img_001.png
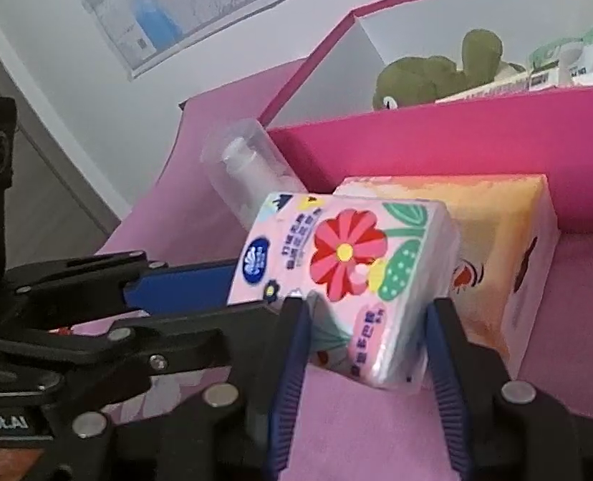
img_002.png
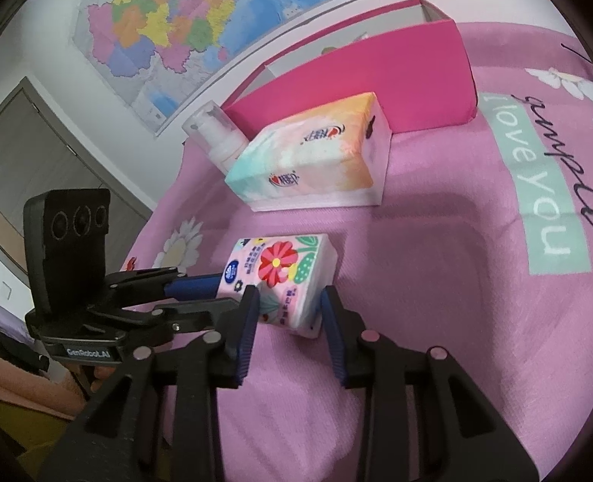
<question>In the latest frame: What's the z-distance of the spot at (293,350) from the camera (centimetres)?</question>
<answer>12.9 cm</answer>
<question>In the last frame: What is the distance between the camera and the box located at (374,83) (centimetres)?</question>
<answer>14.9 cm</answer>
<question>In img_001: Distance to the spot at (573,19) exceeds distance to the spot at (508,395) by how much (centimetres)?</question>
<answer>17.4 cm</answer>
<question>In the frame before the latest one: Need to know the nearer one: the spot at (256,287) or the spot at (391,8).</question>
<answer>the spot at (256,287)</answer>
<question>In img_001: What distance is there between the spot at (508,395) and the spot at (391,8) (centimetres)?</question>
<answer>35.4 cm</answer>
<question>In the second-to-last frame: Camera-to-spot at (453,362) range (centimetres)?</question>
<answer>8.7 cm</answer>
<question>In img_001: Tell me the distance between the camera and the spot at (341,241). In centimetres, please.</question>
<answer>13.3 cm</answer>
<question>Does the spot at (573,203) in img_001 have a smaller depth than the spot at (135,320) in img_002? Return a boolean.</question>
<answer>false</answer>
